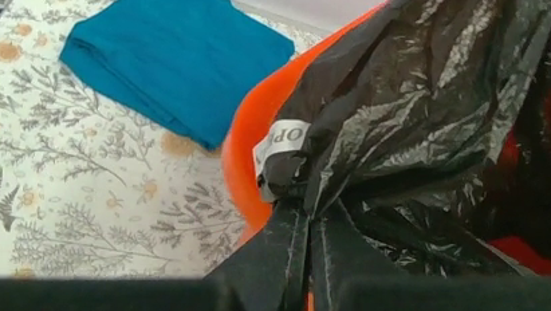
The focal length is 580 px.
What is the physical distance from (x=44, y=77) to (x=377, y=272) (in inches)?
25.61

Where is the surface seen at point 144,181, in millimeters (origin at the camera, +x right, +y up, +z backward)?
(-138, -27, -629)

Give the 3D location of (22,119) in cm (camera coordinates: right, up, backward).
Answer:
(-26.7, 3.9, -63.2)

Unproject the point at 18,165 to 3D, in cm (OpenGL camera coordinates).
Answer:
(-25.8, -0.9, -60.3)

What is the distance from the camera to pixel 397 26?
0.14m

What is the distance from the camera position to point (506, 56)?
0.13 meters

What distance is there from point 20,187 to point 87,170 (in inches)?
2.52

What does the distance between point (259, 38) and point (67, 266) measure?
1.190ft

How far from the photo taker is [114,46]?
690mm

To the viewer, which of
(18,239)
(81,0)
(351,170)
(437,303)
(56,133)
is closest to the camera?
(437,303)

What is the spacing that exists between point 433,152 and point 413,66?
2.0cm

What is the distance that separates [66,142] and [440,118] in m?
0.57

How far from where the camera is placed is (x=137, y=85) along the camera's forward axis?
2.214ft

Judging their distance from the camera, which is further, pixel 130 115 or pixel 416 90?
pixel 130 115

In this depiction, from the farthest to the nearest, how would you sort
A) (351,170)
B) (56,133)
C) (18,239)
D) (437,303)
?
(56,133)
(18,239)
(351,170)
(437,303)

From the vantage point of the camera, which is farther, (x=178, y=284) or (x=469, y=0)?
(x=469, y=0)

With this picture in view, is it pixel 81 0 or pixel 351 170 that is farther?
pixel 81 0

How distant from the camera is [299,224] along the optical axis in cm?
11.2

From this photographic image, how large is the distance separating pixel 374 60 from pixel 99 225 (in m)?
0.51

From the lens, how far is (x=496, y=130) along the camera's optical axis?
0.13 meters

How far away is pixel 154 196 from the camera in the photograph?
624mm

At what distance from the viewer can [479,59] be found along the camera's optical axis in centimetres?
13.0

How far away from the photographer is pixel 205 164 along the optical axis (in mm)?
658
